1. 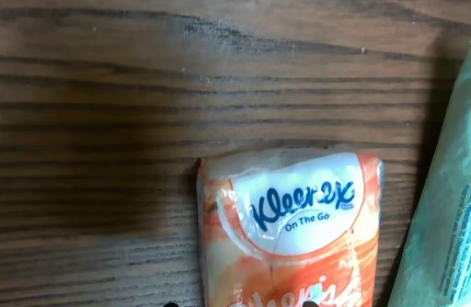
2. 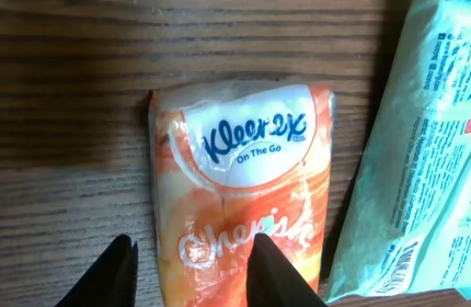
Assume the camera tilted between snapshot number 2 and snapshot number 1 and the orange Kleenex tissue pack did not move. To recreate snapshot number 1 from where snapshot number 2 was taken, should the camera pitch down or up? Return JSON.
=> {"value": "up"}
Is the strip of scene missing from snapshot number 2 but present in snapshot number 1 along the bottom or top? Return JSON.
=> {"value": "top"}
